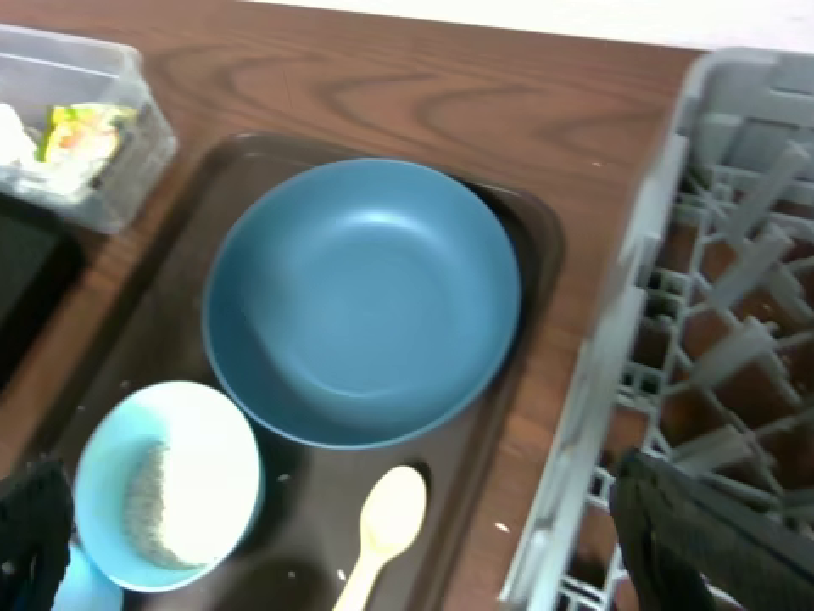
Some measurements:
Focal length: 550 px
Input: Suppose a toy car drives from the black tray at (277, 576) straight to the photo's right side. Does it have to cross the middle of the photo?
A: no
B: yes
Output: B: yes
Input: If this photo were rotated a quarter turn anticlockwise, which part would the black tray at (277, 576) end up in, top or bottom?
A: bottom
B: top
Output: A: bottom
Input: After spinning the image a half circle, would the pale blue bowl at (172, 413) lie right or left of centre?
A: right
B: left
Output: A: right
